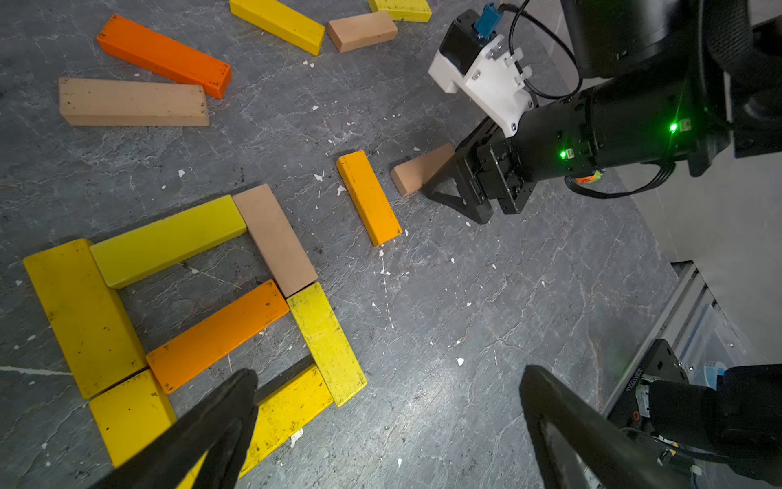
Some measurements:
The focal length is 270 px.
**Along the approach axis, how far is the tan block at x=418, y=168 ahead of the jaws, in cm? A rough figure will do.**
24 centimetres.

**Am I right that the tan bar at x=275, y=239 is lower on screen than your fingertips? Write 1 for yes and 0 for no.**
0.

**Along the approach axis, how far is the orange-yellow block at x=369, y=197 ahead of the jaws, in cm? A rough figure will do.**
19 centimetres.

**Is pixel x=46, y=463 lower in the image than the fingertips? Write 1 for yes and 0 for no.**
1.

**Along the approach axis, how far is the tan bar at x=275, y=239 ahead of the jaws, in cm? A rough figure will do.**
14 centimetres.

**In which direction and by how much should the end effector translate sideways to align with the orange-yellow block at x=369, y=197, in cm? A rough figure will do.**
Left 2 centimetres.

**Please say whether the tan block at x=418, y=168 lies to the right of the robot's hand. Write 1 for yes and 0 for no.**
1

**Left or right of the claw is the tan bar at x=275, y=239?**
Left.

